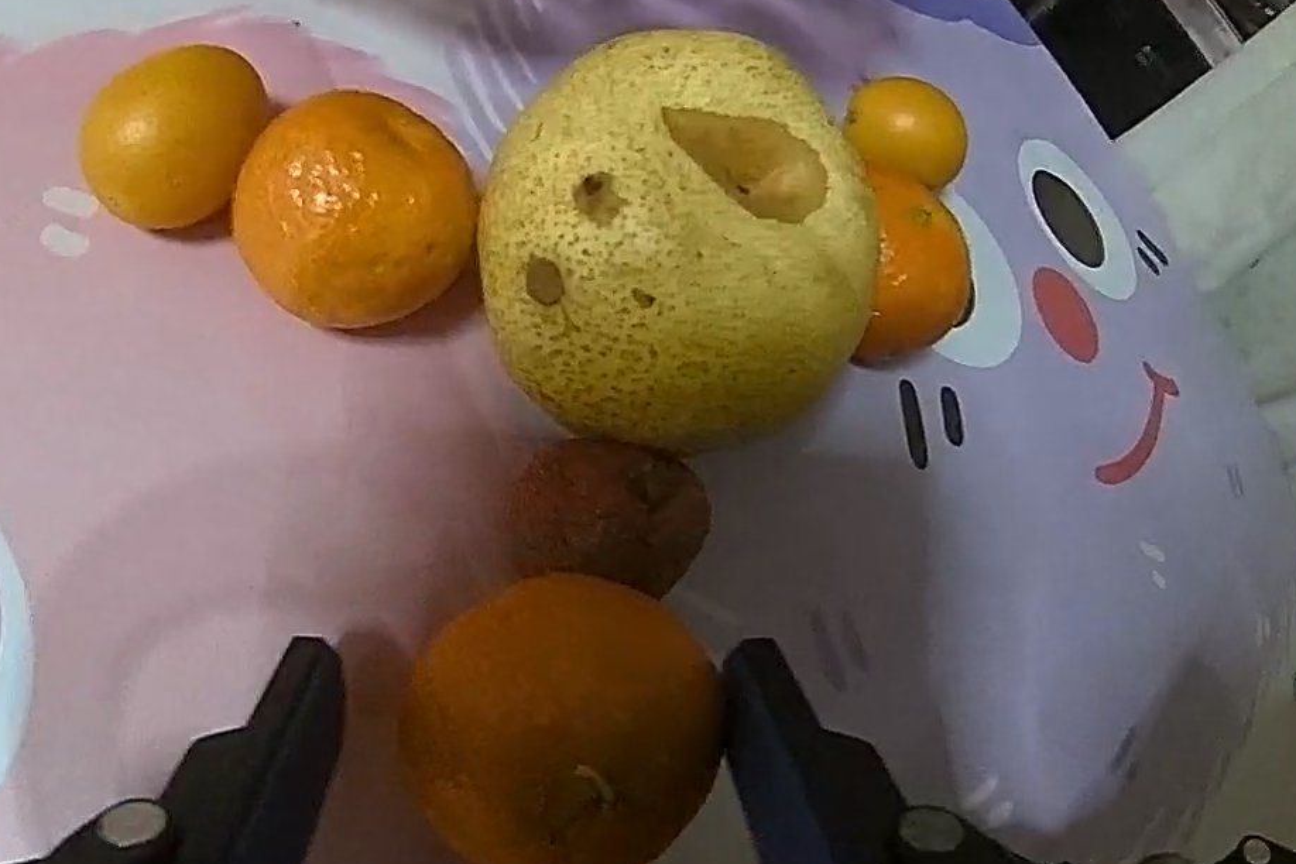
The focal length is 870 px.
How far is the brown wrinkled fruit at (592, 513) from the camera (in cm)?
13.6
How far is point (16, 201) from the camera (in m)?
0.14
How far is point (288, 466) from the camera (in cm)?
13.9
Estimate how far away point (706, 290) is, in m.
0.11
